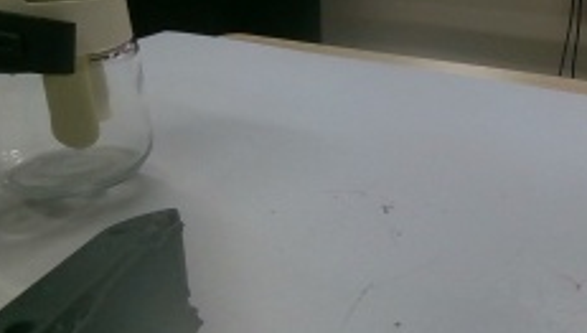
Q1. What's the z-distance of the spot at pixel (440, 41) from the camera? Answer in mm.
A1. It's about 1631 mm away.

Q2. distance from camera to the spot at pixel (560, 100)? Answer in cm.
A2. Its depth is about 39.3 cm.

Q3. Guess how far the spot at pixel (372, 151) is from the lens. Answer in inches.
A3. Around 13.7 in.

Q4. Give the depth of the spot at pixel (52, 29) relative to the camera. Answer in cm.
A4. Close to 25.0 cm.

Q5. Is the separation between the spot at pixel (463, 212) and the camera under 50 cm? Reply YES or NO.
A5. YES

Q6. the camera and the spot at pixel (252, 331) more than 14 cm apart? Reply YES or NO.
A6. YES

